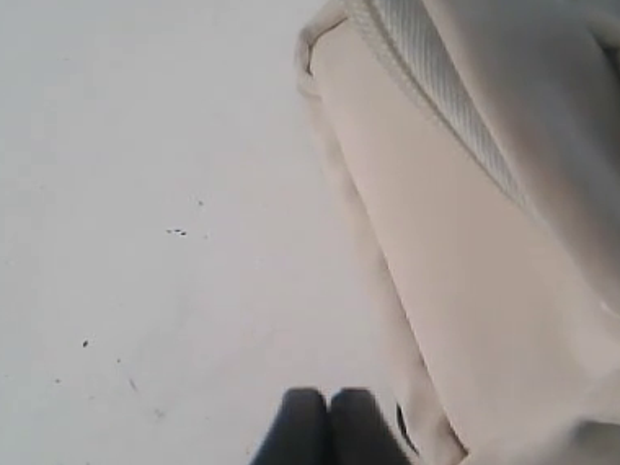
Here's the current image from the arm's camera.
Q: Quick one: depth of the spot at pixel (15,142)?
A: About 38.9 cm
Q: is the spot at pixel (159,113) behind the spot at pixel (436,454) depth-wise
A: Yes
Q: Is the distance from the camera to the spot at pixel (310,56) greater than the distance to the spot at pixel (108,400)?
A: Yes
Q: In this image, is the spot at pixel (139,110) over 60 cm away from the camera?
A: No
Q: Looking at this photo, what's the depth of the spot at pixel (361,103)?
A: About 33.4 cm
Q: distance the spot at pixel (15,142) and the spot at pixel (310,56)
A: About 14.9 cm
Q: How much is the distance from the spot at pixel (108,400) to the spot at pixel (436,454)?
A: About 11.4 cm
